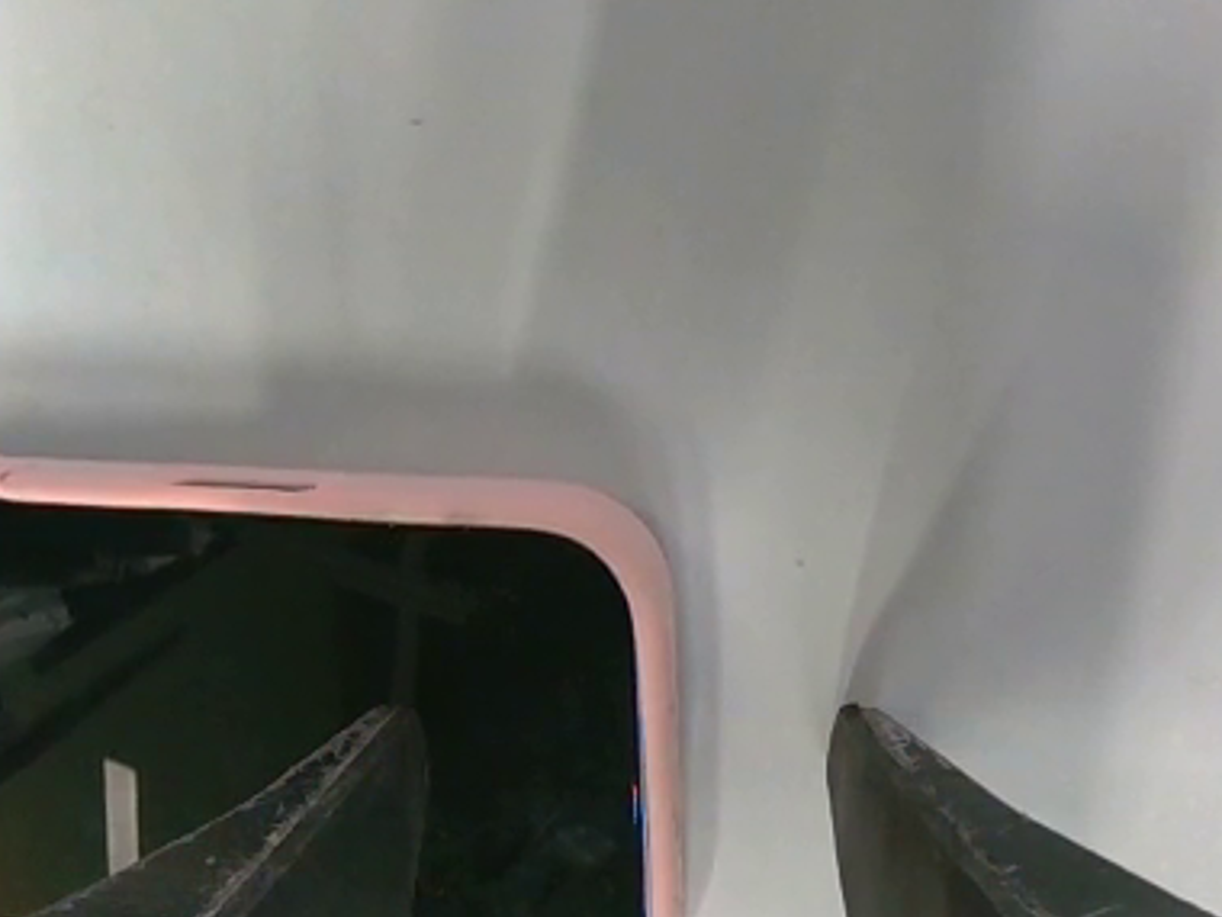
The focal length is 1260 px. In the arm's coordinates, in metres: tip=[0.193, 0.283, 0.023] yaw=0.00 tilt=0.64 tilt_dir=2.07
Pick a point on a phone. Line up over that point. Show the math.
Phone: at (17, 670)
Going straight down, the gripper lands at: (627, 736)
Offset right in the image ≈ -0.089 m
Offset up in the image ≈ -0.002 m
Image right, in the arm's axes = (cos(yaw), sin(yaw)) = (cos(0.00), sin(0.00)) = (1.000, 0.000)
Image up, in the arm's axes = (-sin(yaw), cos(yaw)) = (0.000, 1.000)
Move = offset right × image right + offset up × image up = -0.089 × (1.000, 0.000) + (-0.002) × (0.000, 1.000) = (-0.089, -0.002) m
New position = tip + move = (0.193, 0.283) + (-0.089, -0.002) = (0.104, 0.281) m
Length of the move = √((-0.089)² + (-0.002)²) = 0.089 m
Lined up before moving (within 0.02 m)? 0.089 ≥ 0.02, so no
